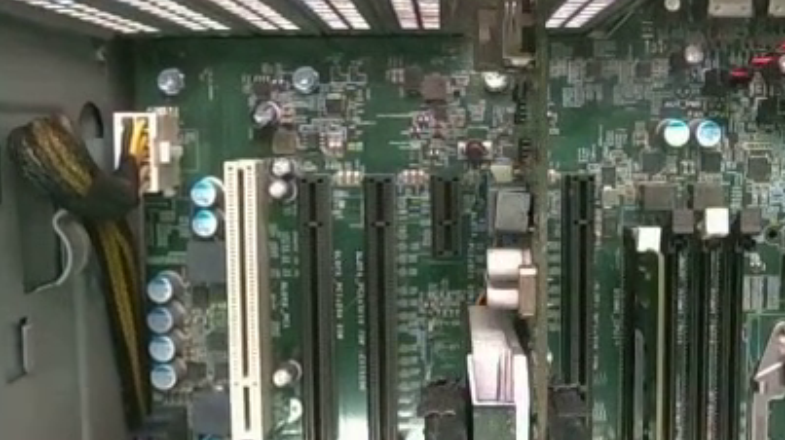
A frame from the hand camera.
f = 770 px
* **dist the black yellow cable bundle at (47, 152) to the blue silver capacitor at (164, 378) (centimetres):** 9
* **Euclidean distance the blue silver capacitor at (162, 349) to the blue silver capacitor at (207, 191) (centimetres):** 5
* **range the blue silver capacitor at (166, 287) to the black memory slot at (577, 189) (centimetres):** 13
